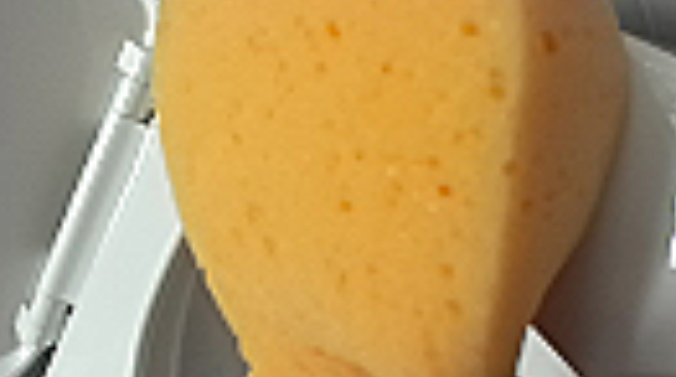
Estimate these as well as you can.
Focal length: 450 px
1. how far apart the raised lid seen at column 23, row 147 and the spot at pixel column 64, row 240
About 2.4 inches apart.
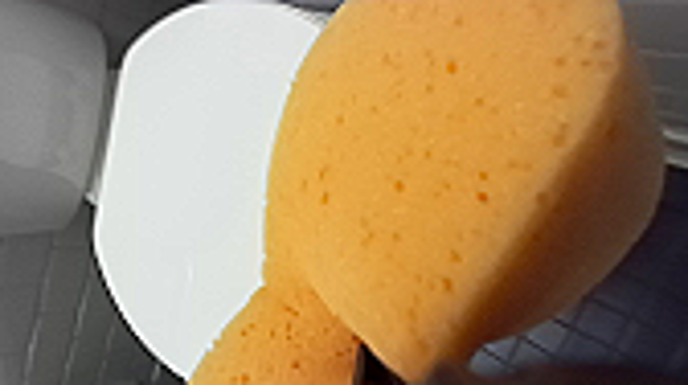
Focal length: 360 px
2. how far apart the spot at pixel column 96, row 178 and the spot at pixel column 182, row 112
About 8.3 inches apart.
